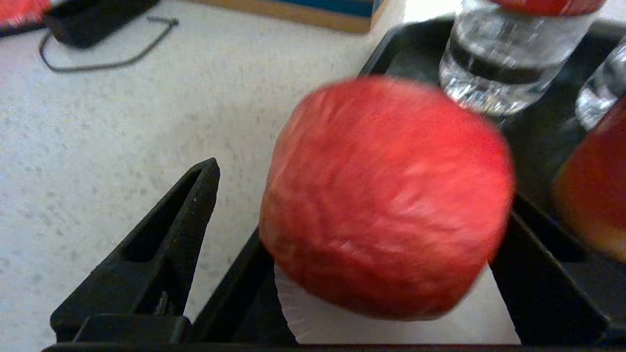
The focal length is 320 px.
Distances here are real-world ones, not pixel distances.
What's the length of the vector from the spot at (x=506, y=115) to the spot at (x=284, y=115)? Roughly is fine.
About 15 centimeters.
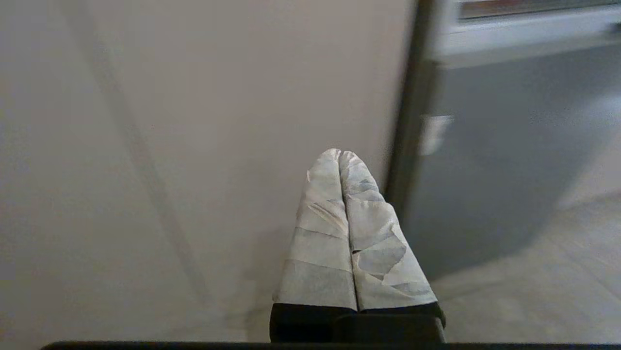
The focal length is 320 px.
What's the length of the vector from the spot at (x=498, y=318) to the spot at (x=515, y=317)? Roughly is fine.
About 5 centimeters.
